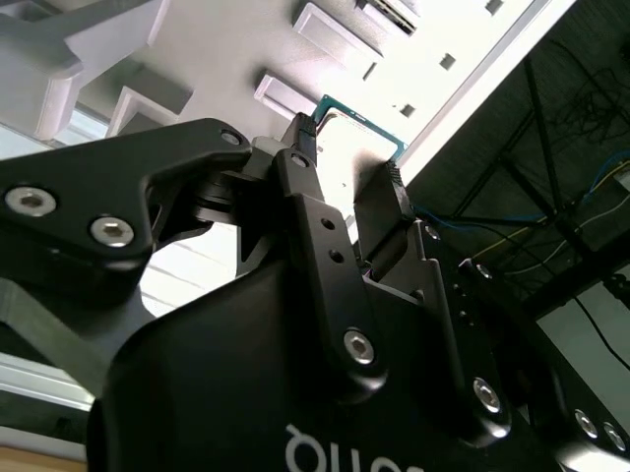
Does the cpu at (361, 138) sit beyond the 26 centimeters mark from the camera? no
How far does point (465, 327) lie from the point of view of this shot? ~9 centimeters
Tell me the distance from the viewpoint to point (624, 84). ~111 centimeters
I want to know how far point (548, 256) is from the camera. ~150 centimeters
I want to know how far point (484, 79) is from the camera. ~26 centimeters
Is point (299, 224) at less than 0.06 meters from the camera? no
